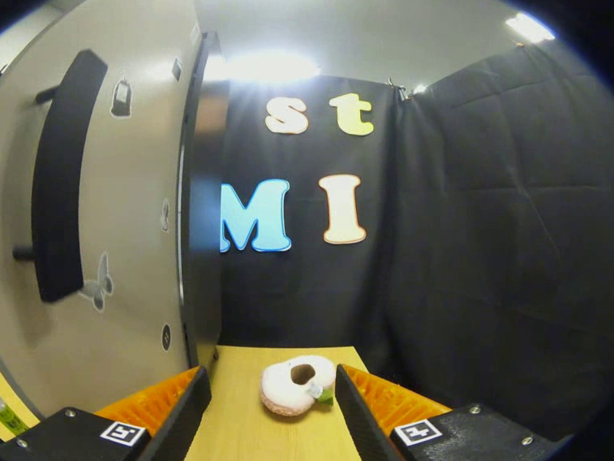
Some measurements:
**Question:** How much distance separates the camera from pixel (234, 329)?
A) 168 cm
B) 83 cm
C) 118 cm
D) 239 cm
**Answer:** B

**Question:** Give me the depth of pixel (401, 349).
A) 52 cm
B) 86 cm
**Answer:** B

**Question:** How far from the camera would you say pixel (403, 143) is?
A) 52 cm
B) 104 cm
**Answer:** B

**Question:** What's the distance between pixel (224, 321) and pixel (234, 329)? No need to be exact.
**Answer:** 5 cm.

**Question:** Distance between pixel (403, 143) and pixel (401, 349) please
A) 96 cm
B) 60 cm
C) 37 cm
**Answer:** A

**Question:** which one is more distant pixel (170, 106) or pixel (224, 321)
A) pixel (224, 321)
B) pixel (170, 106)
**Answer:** A

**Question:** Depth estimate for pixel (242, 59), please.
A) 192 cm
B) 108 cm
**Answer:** B

